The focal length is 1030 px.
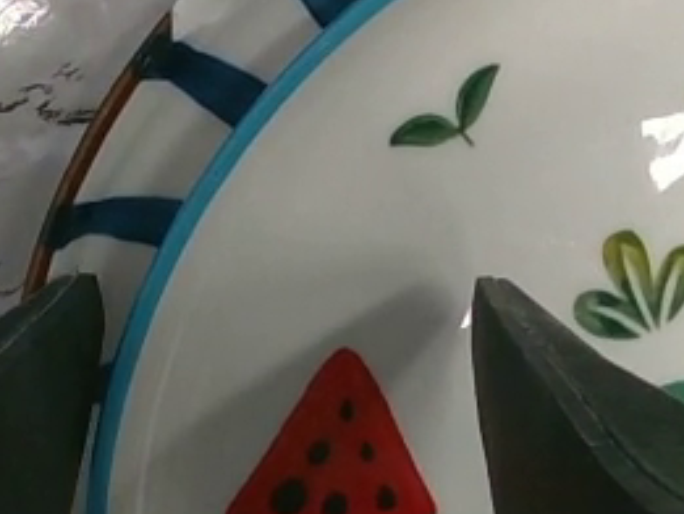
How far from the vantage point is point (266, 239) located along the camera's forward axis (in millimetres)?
152

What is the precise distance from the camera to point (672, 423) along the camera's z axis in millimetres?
93

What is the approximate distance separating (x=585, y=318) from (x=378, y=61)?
54mm

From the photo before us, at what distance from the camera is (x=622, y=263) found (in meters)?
0.17

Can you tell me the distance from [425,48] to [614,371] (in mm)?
62

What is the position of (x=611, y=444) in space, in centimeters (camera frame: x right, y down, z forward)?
(2.3, 1.6, 8.8)

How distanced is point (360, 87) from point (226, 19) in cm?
2.2

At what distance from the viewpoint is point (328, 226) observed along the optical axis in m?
0.15

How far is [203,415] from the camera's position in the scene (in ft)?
0.51

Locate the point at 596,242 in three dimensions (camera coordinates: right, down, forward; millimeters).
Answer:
(40, -2, 164)

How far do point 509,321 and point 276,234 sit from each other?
0.04m

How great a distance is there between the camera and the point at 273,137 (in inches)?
5.82

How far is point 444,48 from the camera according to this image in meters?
0.15

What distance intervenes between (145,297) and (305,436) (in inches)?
1.34

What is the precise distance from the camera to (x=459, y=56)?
15.1 cm

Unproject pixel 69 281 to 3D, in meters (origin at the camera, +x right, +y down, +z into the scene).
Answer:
(-0.037, 0.003, 0.141)

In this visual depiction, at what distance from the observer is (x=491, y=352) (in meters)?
0.14

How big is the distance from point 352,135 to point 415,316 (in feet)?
0.10
